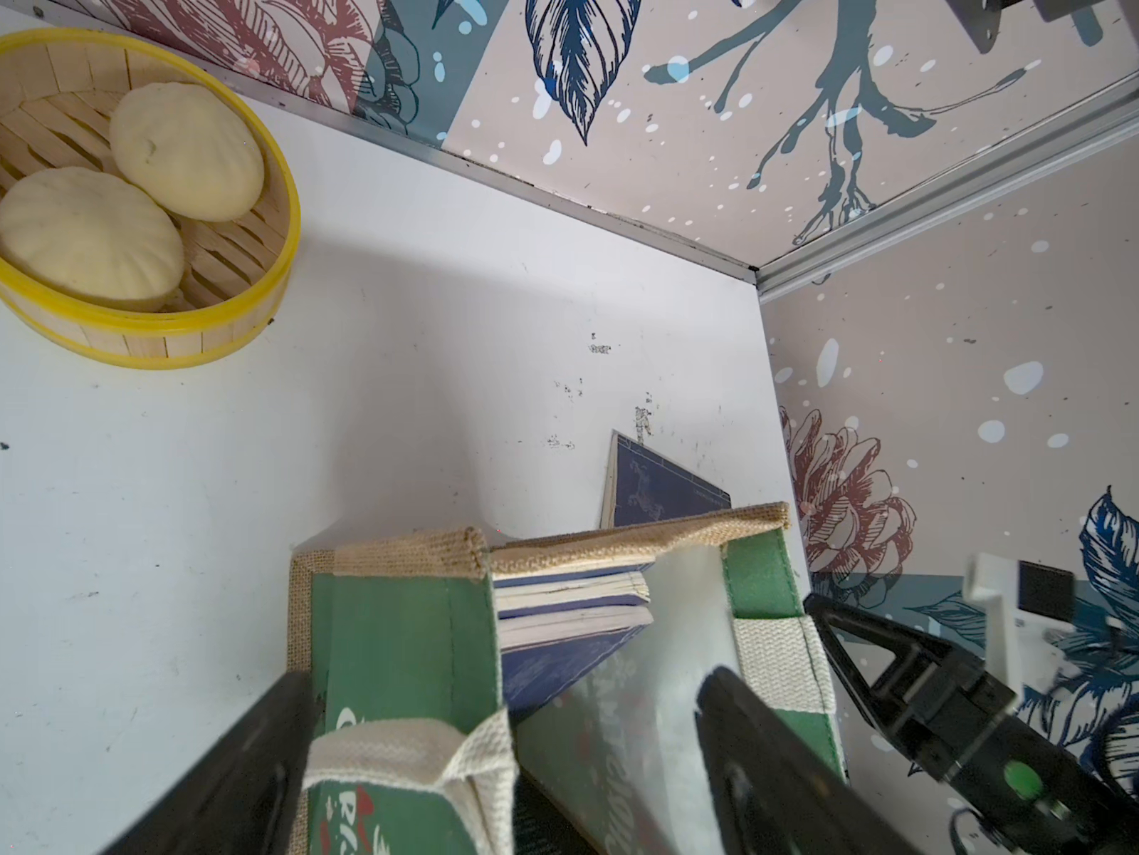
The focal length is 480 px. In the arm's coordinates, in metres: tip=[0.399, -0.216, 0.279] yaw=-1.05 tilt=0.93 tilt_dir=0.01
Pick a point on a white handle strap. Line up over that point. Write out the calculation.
White handle strap: at (418, 755)
Going straight down, the gripper lands at: (275, 615)
Offset right in the image ≈ 0.006 m
Offset up in the image ≈ -0.024 m
Image right, in the arm's axes = (cos(yaw), sin(yaw)) = (cos(-1.05), sin(-1.05)) = (0.498, -0.867)
Image up, in the arm's axes = (-sin(yaw), cos(yaw)) = (0.867, 0.498)
Move = offset right × image right + offset up × image up = 0.006 × (0.498, -0.867) + (-0.024) × (0.867, 0.498) = (-0.018, -0.017) m
Target = tip + move = (0.399, -0.216) + (-0.018, -0.017) = (0.381, -0.233) m
Distance to move = √((-0.018)² + (-0.017)²) = 0.025 m
Lined up already (within 0.02 m)? 0.025 ≥ 0.02, so no
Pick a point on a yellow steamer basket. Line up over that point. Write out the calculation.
Yellow steamer basket: at (24, 99)
Going straight down, the gripper lands at: (275, 615)
Offset right in the image ≈ -0.169 m
Offset up in the image ≈ 0.258 m
Image right, in the arm's axes = (cos(yaw), sin(yaw)) = (cos(-1.05), sin(-1.05)) = (0.498, -0.867)
Image up, in the arm's axes = (-sin(yaw), cos(yaw)) = (0.867, 0.498)
Move = offset right × image right + offset up × image up = -0.169 × (0.498, -0.867) + 0.258 × (0.867, 0.498) = (0.140, 0.275) m
Target = tip + move = (0.399, -0.216) + (0.140, 0.275) = (0.539, 0.059) m
Distance to move = √(0.140² + 0.275²) = 0.309 m
Lined up already (within 0.02 m)? 0.309 ≥ 0.02, so no
